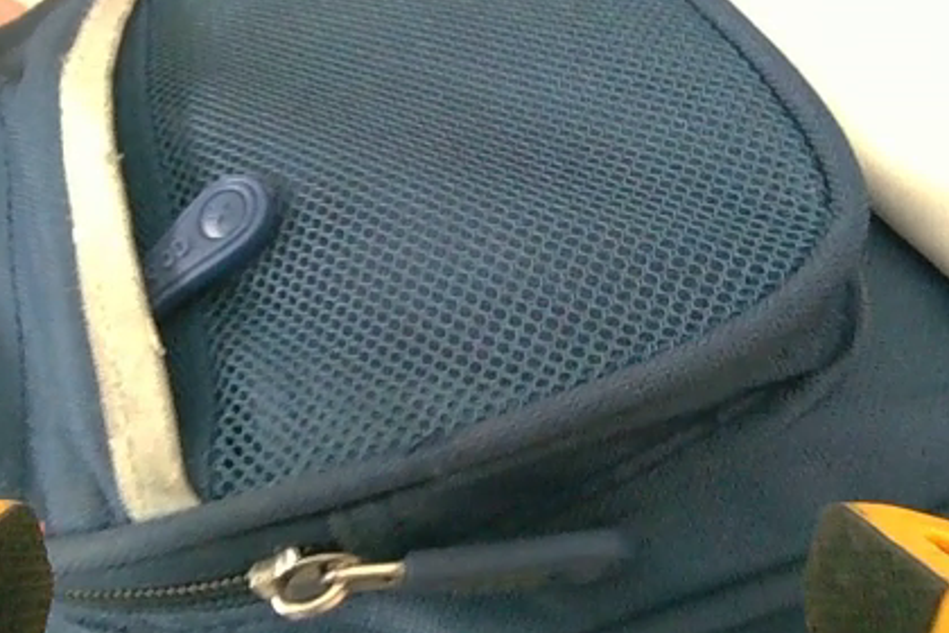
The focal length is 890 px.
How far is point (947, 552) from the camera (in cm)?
8.0
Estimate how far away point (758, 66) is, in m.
0.132
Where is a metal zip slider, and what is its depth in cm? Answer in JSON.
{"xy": [301, 584], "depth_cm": 11.4}
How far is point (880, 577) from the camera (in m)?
0.081
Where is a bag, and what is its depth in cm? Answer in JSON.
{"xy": [511, 414], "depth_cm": 11.1}
